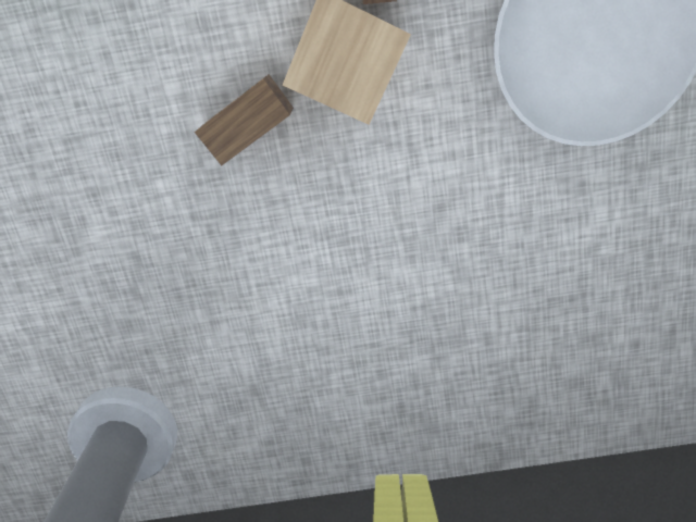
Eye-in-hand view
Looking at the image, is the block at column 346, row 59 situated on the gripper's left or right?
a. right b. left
b. left
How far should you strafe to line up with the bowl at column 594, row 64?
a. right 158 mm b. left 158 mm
a. right 158 mm
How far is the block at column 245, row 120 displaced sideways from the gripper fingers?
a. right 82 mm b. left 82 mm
b. left 82 mm
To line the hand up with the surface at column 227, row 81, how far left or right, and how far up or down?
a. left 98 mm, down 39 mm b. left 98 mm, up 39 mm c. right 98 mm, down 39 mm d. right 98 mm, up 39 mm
b. left 98 mm, up 39 mm
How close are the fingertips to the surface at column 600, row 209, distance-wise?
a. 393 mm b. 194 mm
a. 393 mm
